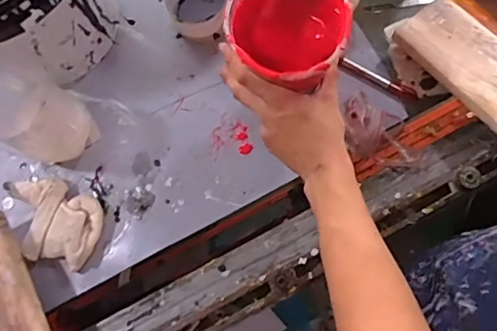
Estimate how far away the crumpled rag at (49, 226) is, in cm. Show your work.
Opposite edges: (5, 183), (80, 270)
True size ≈ 13.6 cm
Apparent size = √((80 − 5)² + (270 − 183)²) = 115 px
Focal length ≈ 510 px
Depth = focal length × true size / apparent size = 510 × 13.6 / 115 = 60.3 cm
